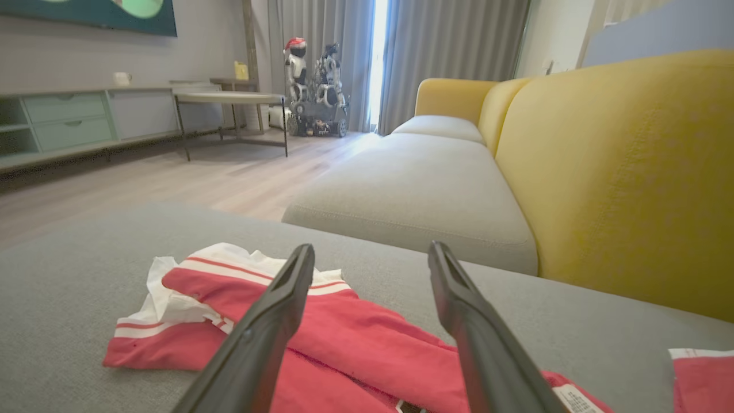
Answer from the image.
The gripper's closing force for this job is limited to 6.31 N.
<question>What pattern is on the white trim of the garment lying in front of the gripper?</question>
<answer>Red stripes</answer>
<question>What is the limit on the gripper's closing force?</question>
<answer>6.31 N</answer>
<question>Camera-to-garment @ column 355, row 336 range? Reply in plain English.</question>
<answer>Roughly 0.21 m from the viewpoint.</answer>
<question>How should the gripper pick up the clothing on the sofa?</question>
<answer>Pinch a fold gently and lift slowly</answer>
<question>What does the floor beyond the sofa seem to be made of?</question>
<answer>It seems to be made of light wood or wood-look planks.</answer>
